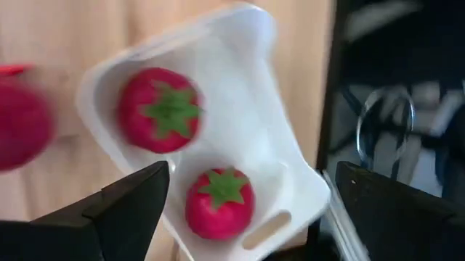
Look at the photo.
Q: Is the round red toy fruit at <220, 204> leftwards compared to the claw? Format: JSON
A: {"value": true}
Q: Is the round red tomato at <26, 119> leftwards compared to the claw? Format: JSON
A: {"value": true}
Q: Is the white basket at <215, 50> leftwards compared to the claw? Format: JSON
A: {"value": true}
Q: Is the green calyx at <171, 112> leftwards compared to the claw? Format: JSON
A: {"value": true}
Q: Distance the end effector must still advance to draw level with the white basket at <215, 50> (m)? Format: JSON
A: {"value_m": 0.153}
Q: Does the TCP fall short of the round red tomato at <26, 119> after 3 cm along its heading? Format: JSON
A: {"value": true}
